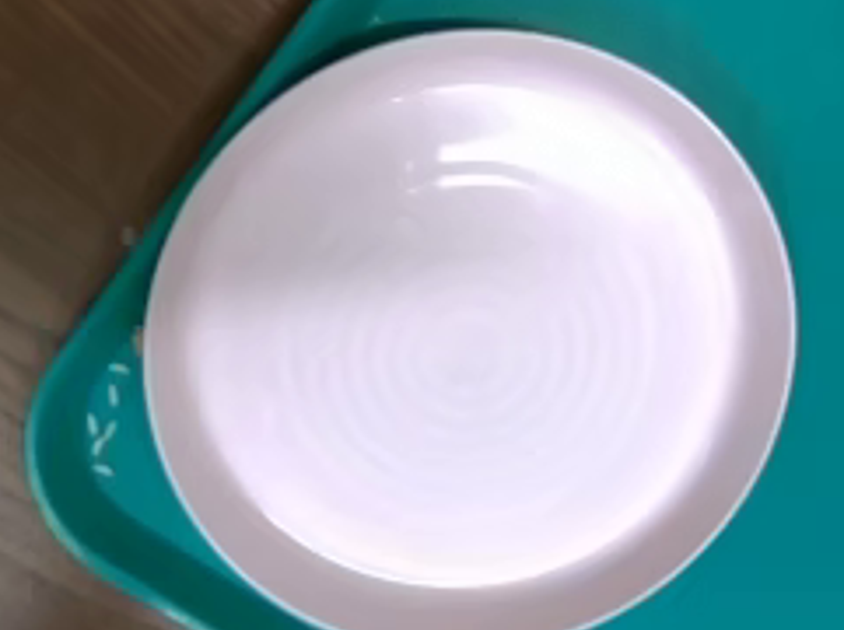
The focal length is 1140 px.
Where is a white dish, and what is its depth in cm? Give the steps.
Location: (474, 316)
Edge pixels: (145, 343), (793, 343)
Size in the image = 793 - 145 = 648 px
Physical size ≈ 19.1 cm
Distance from the camera = focal length * physical size / size in the image = 1140 * 19.1 / 648 = 33.6 cm
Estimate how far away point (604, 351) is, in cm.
34.4
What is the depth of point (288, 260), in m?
0.32
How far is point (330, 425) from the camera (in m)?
0.34
